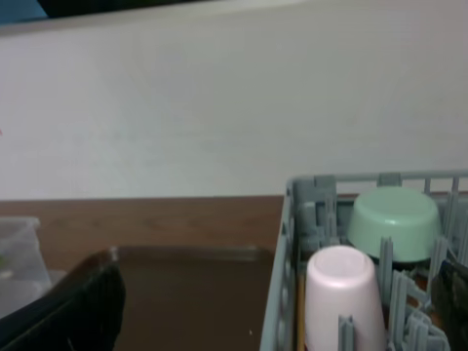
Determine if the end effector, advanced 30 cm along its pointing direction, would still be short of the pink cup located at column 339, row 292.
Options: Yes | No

No

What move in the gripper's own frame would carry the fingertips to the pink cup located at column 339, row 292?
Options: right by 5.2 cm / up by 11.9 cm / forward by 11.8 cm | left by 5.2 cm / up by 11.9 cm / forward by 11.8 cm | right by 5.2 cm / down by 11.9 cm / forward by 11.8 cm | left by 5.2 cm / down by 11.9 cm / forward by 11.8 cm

right by 5.2 cm / down by 11.9 cm / forward by 11.8 cm

